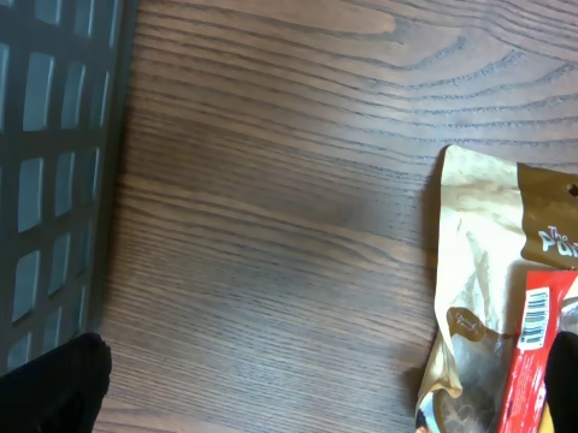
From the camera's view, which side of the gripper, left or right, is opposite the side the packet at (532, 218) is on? Left
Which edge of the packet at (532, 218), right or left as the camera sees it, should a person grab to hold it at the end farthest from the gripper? Right
